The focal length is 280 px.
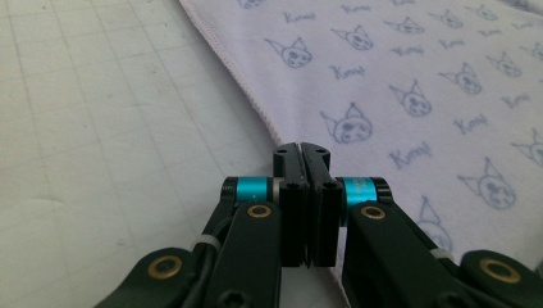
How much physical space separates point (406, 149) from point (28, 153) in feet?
0.556

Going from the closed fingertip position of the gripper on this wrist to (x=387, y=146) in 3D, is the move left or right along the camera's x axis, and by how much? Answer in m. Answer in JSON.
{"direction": "right", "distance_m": 0.050}

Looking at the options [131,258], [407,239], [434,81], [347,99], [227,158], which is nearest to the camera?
[407,239]

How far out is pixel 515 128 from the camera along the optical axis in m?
0.181

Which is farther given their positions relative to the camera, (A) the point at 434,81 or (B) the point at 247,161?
(A) the point at 434,81

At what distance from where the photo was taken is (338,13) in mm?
213

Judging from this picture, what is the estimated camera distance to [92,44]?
145mm

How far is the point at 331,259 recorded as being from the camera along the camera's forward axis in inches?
3.15

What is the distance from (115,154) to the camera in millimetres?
114

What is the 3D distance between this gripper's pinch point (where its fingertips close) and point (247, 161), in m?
0.023

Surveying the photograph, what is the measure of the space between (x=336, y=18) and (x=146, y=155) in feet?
0.570

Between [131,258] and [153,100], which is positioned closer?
[131,258]

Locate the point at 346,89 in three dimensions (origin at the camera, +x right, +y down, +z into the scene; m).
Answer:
(0.045, -0.039, 0.166)

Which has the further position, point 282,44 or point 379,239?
point 282,44

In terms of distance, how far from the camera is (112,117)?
12.3 centimetres

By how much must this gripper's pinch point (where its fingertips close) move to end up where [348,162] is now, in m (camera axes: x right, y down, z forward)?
(0.025, -0.004, 0.012)

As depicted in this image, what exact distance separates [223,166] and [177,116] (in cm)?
3.4

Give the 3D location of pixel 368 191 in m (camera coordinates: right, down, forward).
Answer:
(0.029, 0.011, 0.082)

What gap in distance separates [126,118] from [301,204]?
0.092 meters

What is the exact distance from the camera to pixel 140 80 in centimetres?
13.8

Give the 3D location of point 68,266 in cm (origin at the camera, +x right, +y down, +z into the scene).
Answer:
(-6.6, 3.6, 9.0)

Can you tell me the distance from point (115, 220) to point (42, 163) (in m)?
0.038

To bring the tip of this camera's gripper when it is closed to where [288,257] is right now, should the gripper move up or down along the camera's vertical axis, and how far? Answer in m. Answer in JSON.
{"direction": "down", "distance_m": 0.022}

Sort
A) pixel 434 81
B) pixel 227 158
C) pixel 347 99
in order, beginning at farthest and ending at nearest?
pixel 434 81 > pixel 347 99 > pixel 227 158

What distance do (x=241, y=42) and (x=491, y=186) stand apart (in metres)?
0.161

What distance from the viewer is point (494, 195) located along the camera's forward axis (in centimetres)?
13.9

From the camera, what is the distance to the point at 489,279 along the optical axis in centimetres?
5.4
